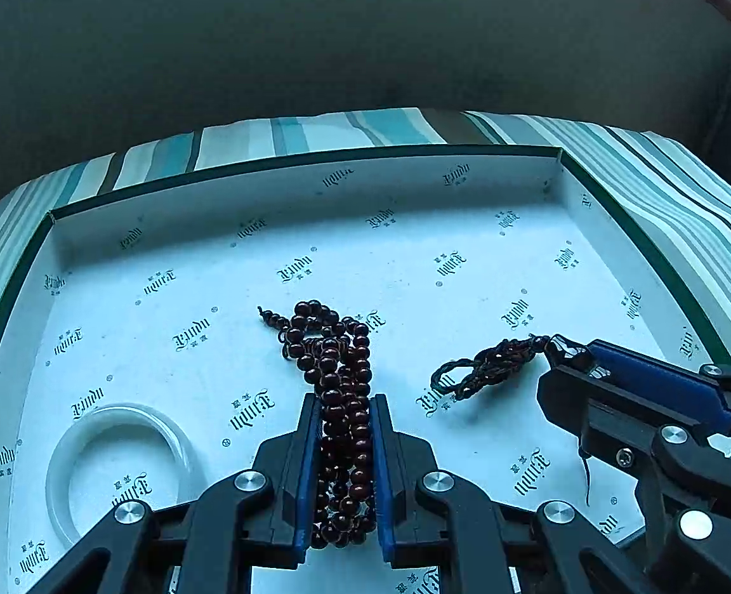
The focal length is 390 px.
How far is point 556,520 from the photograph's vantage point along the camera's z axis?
0.204ft

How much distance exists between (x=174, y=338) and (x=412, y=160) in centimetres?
15.9

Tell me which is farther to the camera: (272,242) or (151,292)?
(272,242)

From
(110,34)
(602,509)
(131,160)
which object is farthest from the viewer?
(110,34)

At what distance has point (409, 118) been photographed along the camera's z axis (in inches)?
14.03

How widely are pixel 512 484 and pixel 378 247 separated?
13.1 centimetres

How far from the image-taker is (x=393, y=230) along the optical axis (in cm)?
21.1

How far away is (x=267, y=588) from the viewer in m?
0.10

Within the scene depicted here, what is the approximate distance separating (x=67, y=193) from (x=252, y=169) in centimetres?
23.7

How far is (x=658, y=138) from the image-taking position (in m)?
0.44

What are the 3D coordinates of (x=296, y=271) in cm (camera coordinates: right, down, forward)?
(-3.4, -1.3, 18.9)

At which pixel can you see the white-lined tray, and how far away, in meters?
[408,187], 0.224 meters

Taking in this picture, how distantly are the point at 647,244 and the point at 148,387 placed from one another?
0.836ft

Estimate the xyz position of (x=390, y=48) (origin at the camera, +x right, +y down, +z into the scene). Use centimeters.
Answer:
(4.4, -38.9, 52.3)

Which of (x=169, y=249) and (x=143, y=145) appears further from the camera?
(x=143, y=145)

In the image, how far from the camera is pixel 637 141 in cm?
40.7

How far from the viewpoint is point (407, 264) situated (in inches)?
7.66

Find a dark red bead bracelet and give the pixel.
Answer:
(335,370)

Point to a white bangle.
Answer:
(117, 473)

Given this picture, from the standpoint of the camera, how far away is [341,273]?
19.0cm
